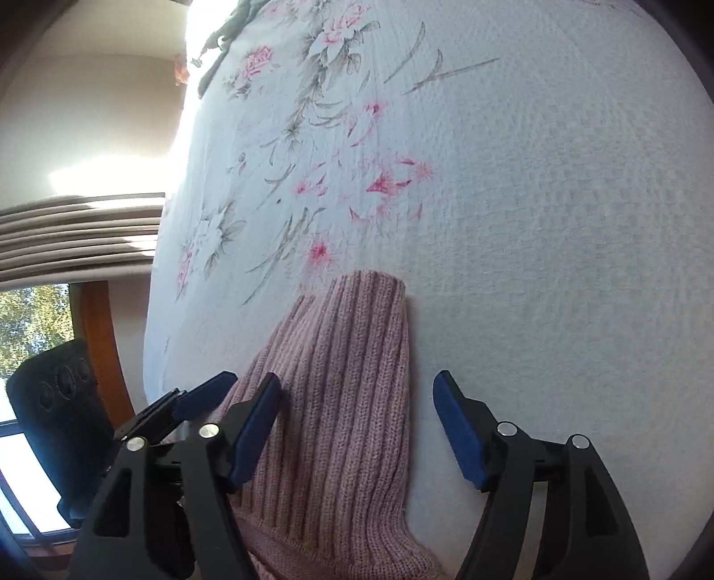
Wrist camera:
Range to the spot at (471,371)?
That's 11.3 centimetres.

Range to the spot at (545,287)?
That's 9.7 centimetres.

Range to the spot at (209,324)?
That's 24.0 centimetres.

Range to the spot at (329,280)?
That's 17.7 centimetres.

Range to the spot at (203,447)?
That's 6.3 centimetres.

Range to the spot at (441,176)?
That's 13.7 centimetres.

